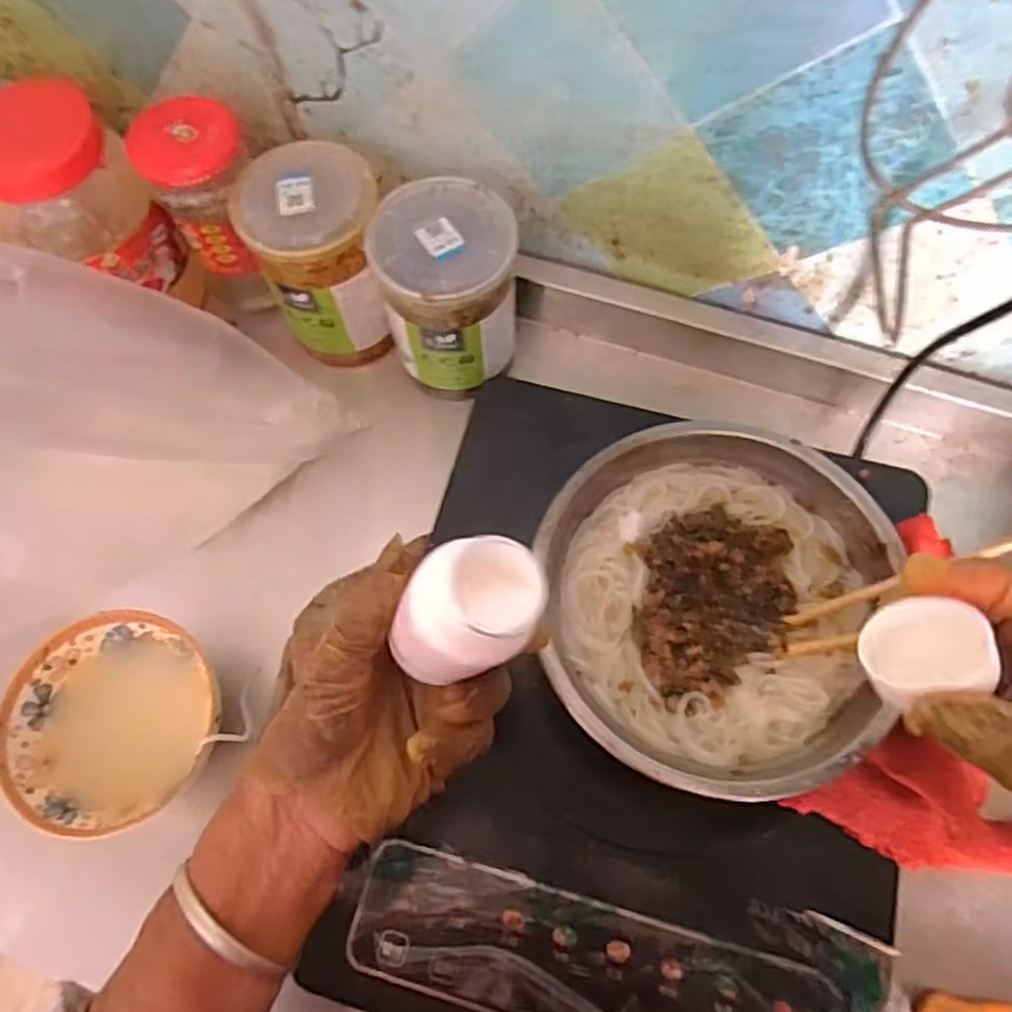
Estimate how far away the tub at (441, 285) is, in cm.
46.7
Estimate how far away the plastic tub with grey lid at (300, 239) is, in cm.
48.3
